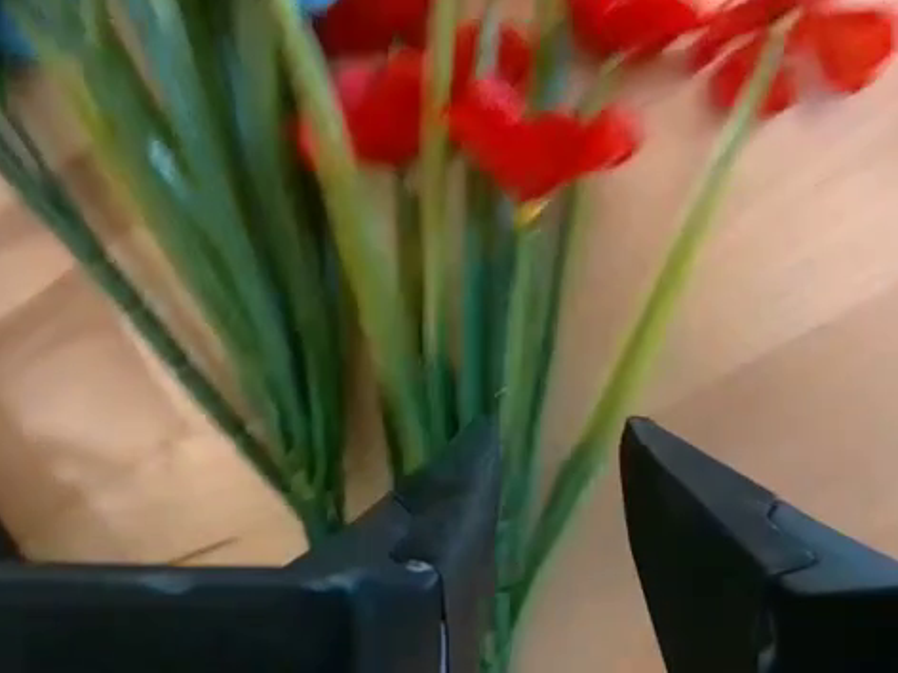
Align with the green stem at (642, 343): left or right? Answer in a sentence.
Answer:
The lateral correction needed for the green stem at (642, 343) is to the right.
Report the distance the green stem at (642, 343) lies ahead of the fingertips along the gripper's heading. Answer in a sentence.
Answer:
To be level with the green stem at (642, 343), the gripper must still advance 1.0 in.
